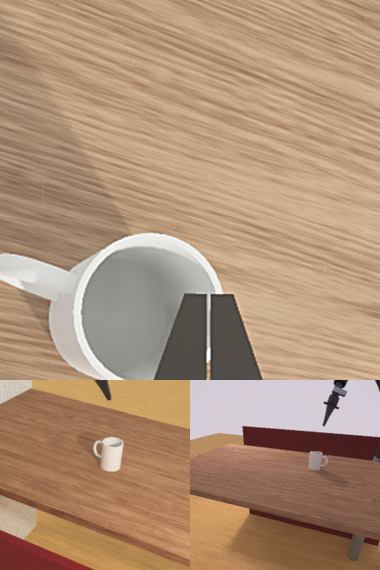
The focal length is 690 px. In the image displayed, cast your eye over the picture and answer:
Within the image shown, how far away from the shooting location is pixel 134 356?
37.9cm

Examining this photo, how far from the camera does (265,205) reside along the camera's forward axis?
42.4cm

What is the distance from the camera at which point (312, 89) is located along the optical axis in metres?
0.45

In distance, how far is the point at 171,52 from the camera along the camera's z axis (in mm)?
424

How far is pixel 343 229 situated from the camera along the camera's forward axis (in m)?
0.44

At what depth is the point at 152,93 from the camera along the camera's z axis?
416 millimetres

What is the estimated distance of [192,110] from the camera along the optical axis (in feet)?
1.38
